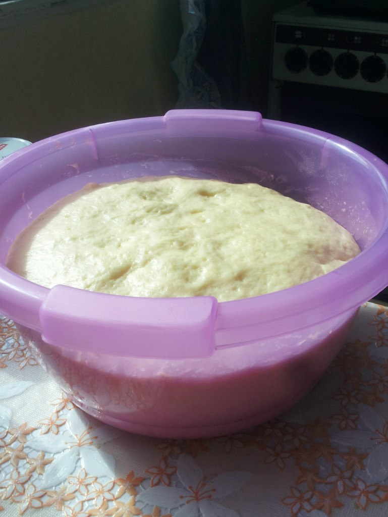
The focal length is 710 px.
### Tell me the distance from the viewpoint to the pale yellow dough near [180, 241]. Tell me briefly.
Looks like 58.3 centimetres.

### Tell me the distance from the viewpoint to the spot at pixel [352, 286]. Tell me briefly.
Looks like 45.8 centimetres.

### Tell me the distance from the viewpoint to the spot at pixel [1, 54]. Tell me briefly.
Looks like 78.1 centimetres.

